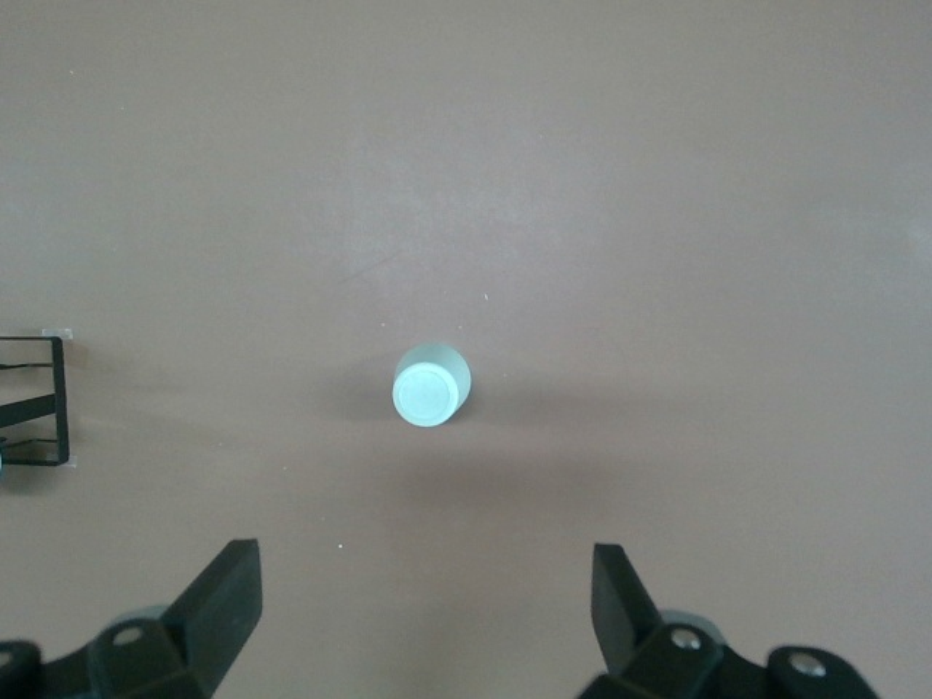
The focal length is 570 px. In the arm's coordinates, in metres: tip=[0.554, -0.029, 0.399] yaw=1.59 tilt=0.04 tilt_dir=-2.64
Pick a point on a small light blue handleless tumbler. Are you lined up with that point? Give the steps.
Small light blue handleless tumbler: at (431, 374)
Spot straight below the gripper: (460, 390)
Error right in the picture ~ -0.025 m
Error up in the picture ~ 0.014 m
Picture right, in the arm's axes = (cos(yaw), sin(yaw)) = (cos(1.59), sin(1.59)) = (-0.019, 1.000)
Picture up, in the arm's axes = (-sin(yaw), cos(yaw)) = (-1.000, -0.019)
Move = error right * picture right + error up * picture up = -0.025 * (-0.019, 1.000) + 0.014 * (-1.000, -0.019) = (-0.014, -0.025) m
Target = tip + move = (0.554, -0.029) + (-0.014, -0.025) = (0.540, -0.054) m
Distance to move = sqrt((-0.014)**2 + (-0.025)**2) = 0.029 m
Lined up (within 0.02 m)? 0.029 >= 0.02, so no
